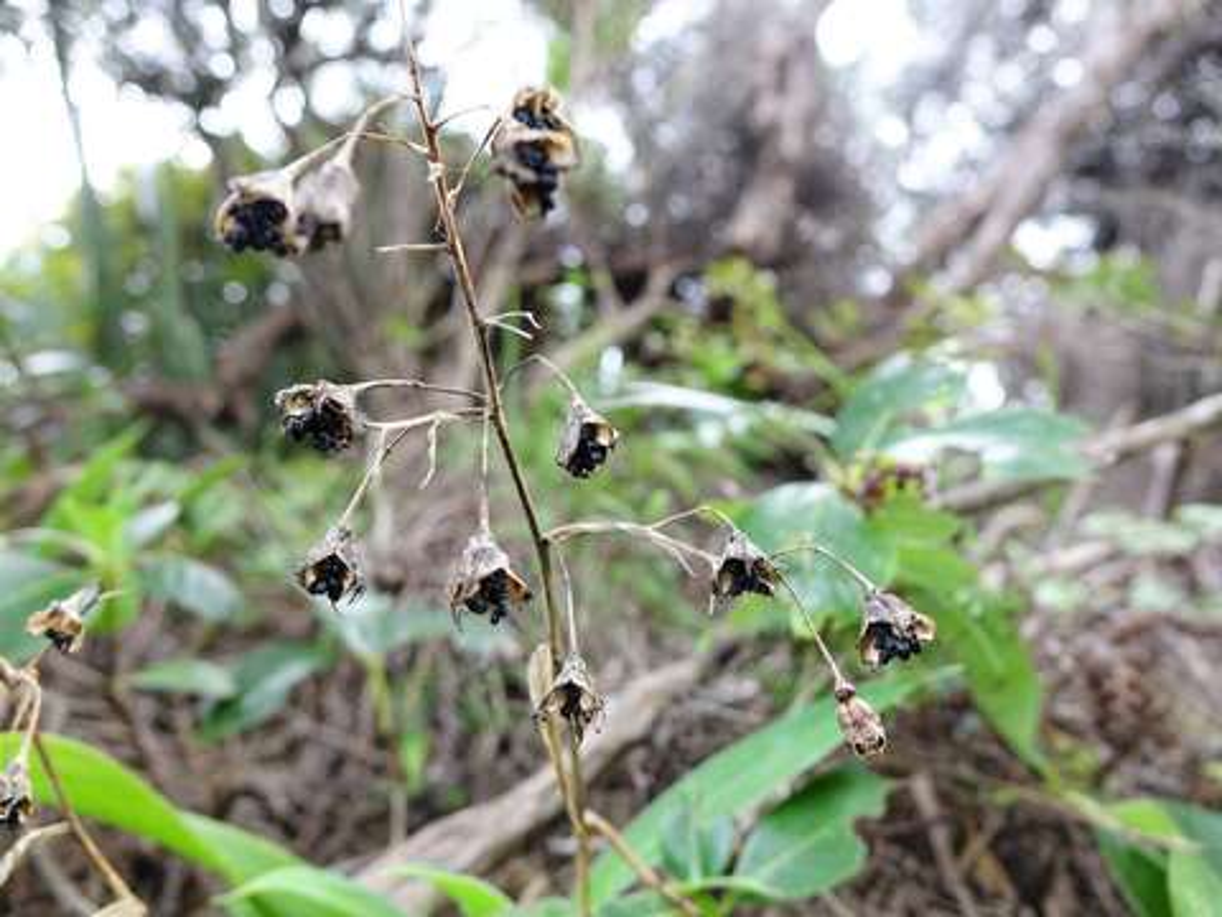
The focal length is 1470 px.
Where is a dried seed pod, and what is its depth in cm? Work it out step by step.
Position in the image: (535, 151)
Opposite edges: (530, 215), (538, 90)
Apparent size = √((538 − 530)² + (215 − 90)²) = 125 px
Real size ≈ 1.5 cm
Depth = focal length × real size ÷ apparent size = 1470 × 1.5 ÷ 125 = 17.6 cm
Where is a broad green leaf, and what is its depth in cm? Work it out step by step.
Position in the image: (742, 775)
Opposite edges: (591, 874), (927, 673)
Apparent size = √((927 − 591)² + (874 − 673)²) = 392 px
Real size ≈ 6.4 cm
Depth = focal length × real size ÷ apparent size = 1470 × 6.4 ÷ 392 = 24.0 cm
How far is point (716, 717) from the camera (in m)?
0.308
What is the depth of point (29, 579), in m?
0.295
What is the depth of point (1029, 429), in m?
0.262
